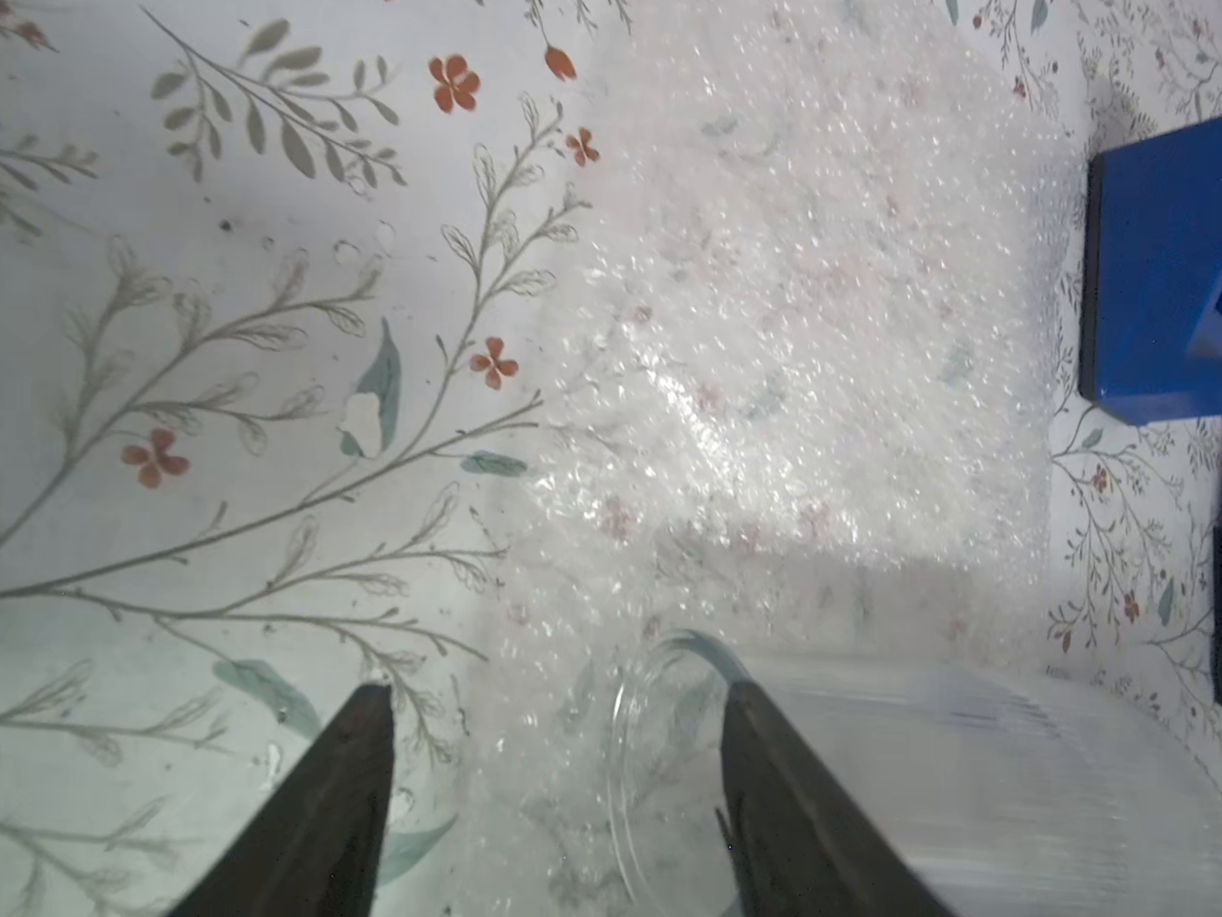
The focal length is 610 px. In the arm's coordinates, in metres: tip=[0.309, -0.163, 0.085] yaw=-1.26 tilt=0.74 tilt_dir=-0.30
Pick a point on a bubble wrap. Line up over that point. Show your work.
Bubble wrap: at (793, 481)
Where the gripper would land: (442, 601)
Error right in the image ≈ 0.129 m
Error up in the image ≈ 0.027 m
Image right, in the arm's axes = (cos(yaw), sin(yaw)) = (cos(-1.26), sin(-1.26)) = (0.306, -0.952)
Image up, in the arm's axes = (-sin(yaw), cos(yaw)) = (0.952, 0.306)
Move = error right · image right + error up · image up = 0.129 · (0.306, -0.952) + 0.027 · (0.952, 0.306) = (0.065, -0.115) m
Goal = tip + move = (0.309, -0.163) + (0.065, -0.115) = (0.374, -0.278) m
Length of the move = √(0.065² + (-0.115)²) = 0.132 m
Already lined up (within 0.02 m)? 0.132 ≥ 0.02, so no
